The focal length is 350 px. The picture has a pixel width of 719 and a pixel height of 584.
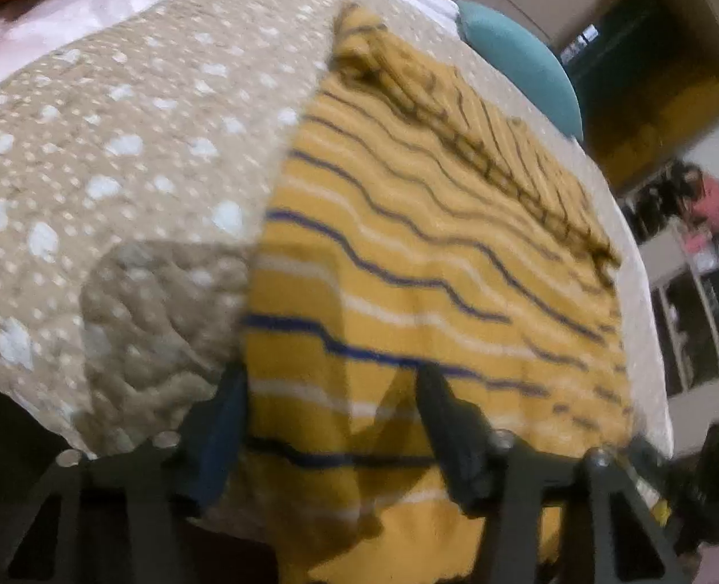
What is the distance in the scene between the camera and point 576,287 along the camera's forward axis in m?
0.292

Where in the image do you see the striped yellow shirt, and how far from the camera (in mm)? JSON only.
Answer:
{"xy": [424, 261], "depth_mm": 168}

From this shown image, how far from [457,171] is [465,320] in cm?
13.6

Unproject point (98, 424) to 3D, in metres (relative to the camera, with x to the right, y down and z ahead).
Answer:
(-0.079, 0.042, 0.080)

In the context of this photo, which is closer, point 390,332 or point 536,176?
point 390,332

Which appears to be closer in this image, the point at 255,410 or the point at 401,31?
the point at 255,410

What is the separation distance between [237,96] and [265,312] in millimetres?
132

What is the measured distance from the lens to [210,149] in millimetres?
135

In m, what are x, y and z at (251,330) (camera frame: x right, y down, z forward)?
(-0.034, 0.012, 0.106)

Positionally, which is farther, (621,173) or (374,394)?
(621,173)

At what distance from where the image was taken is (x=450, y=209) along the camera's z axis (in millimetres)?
214

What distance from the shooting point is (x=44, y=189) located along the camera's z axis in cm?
8.4

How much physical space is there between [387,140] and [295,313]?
149 mm

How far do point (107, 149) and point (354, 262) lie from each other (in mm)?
113

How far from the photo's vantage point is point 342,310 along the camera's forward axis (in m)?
0.124

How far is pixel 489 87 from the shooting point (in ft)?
1.546

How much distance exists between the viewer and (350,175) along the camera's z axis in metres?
0.161

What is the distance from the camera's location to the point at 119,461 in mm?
62
